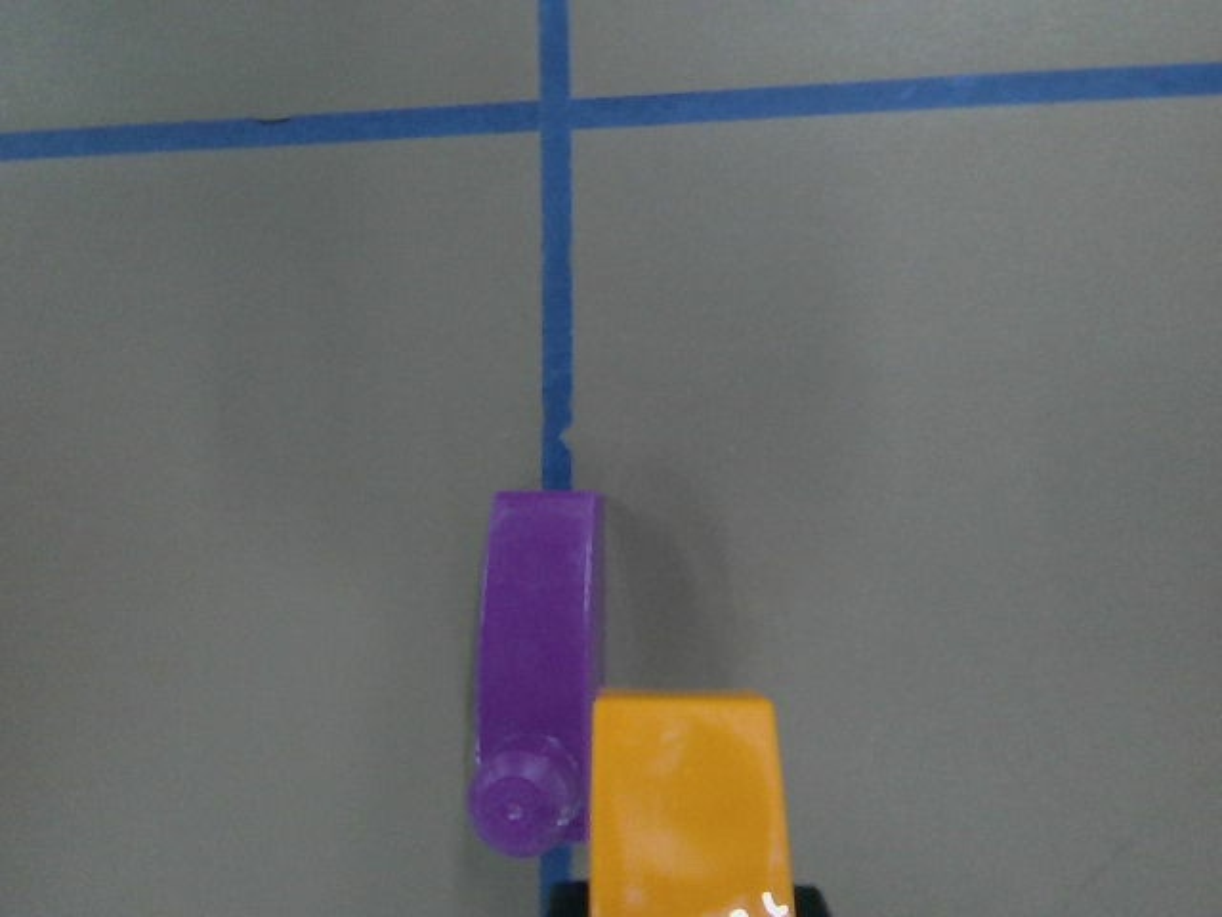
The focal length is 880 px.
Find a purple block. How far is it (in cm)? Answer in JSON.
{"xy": [541, 621], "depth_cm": 23.7}
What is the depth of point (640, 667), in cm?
27.2
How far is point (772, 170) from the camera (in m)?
0.274
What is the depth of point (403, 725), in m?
0.280
